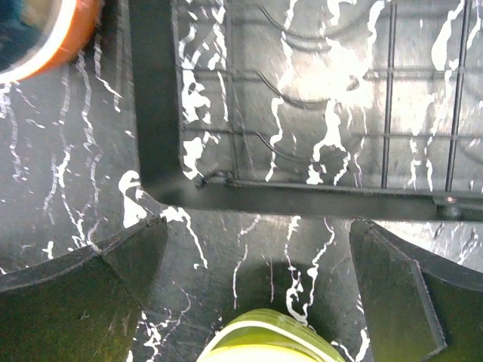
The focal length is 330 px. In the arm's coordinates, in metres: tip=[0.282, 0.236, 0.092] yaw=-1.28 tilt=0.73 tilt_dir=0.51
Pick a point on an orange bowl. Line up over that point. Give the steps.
Orange bowl: at (65, 35)
Spot straight below the gripper: (281, 191)
Error right in the image: about -0.107 m
Error up in the image: about 0.093 m
Image right, in the arm's axes = (cos(yaw), sin(yaw)) = (cos(-1.28), sin(-1.28)) = (0.287, -0.958)
Image up, in the arm's axes = (-sin(yaw), cos(yaw)) = (0.958, 0.287)
Move = error right * image right + error up * image up = -0.107 * (0.287, -0.958) + 0.093 * (0.958, 0.287) = (0.058, 0.129) m
New position = tip + move = (0.282, 0.236) + (0.058, 0.129) = (0.340, 0.365) m
Length of the move = sqrt(0.058^2 + 0.129^2) = 0.141 m
Lined up before moving (within 0.02 m)? 0.141 >= 0.02, so no
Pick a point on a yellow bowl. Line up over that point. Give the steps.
Yellow bowl: at (269, 339)
Spot straight below the gripper: (281, 191)
Error right in the image: about 0.002 m
Error up in the image: about -0.074 m
Image right, in the arm's axes = (cos(yaw), sin(yaw)) = (cos(-1.28), sin(-1.28)) = (0.287, -0.958)
Image up, in the arm's axes = (-sin(yaw), cos(yaw)) = (0.958, 0.287)
Move = error right * image right + error up * image up = 0.002 * (0.287, -0.958) + (-0.074) * (0.958, 0.287) = (-0.070, -0.023) m
New position = tip + move = (0.282, 0.236) + (-0.070, -0.023) = (0.212, 0.213) m
Length of the move = sqrt((-0.070)^2 + (-0.023)^2) = 0.074 m
Lined up before moving (within 0.02 m)? 0.074 >= 0.02, so no
